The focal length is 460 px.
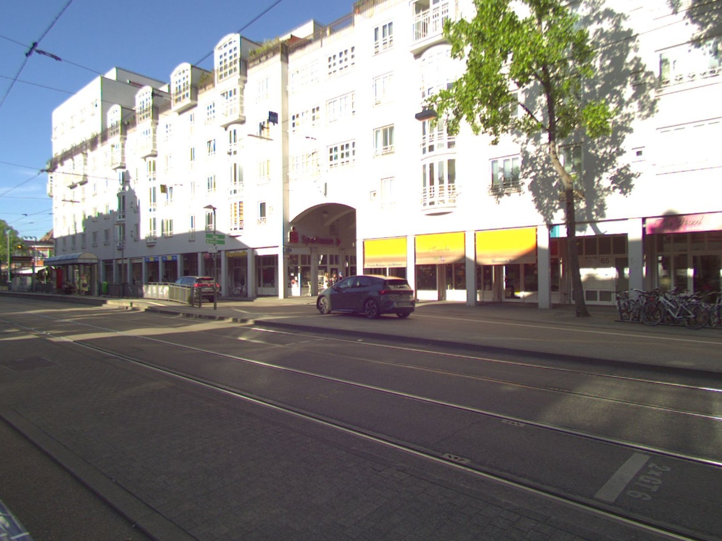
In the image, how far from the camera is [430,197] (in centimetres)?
2228

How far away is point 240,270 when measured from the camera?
3795 centimetres

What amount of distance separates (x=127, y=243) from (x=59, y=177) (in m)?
22.6

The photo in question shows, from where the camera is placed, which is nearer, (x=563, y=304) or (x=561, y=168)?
(x=561, y=168)

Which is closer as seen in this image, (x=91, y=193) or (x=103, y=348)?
(x=103, y=348)

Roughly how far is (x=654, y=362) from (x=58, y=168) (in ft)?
223

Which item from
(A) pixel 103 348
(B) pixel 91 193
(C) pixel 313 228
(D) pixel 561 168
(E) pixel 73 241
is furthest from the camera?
(E) pixel 73 241

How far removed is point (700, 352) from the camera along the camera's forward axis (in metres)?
8.80

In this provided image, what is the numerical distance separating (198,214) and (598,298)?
28.9 meters

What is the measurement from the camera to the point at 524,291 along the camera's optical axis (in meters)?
22.9

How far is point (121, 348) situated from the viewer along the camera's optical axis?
33.4 ft

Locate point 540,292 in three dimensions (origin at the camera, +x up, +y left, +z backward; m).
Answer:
(-1.01, -8.67, -22.51)

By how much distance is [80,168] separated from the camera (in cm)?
5158

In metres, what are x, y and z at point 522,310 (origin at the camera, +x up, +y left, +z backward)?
(-1.64, -6.79, -19.53)

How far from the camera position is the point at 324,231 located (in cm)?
3301

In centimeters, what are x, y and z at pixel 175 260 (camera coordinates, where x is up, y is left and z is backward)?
(85, 1594, -3884)

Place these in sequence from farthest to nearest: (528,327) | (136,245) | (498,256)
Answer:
(136,245) → (498,256) → (528,327)

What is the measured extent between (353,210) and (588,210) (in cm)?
1594

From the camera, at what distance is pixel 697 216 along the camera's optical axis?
16.2m

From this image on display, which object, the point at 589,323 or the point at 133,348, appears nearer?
the point at 133,348

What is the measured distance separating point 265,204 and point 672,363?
88.1 feet

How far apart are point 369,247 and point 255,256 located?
10.4 metres

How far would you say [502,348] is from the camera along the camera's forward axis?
29.7 ft
